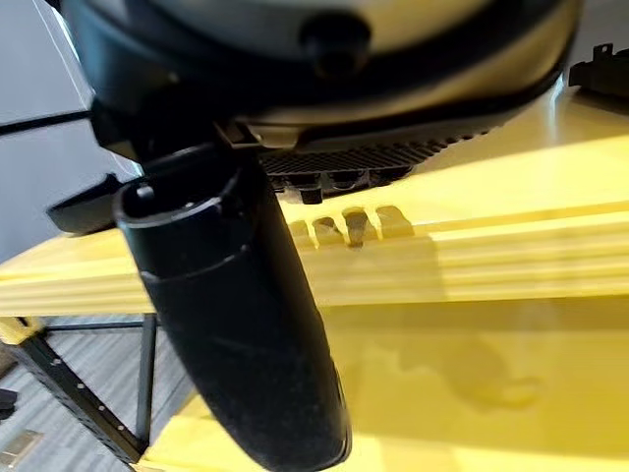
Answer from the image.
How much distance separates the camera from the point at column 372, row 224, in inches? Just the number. 7.1
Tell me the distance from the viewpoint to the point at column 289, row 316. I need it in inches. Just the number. 2.5
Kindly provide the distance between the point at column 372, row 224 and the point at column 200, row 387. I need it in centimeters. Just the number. 13.5
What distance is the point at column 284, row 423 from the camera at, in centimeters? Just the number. 7.5
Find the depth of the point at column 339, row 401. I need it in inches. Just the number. 3.2
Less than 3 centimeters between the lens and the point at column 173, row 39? No.
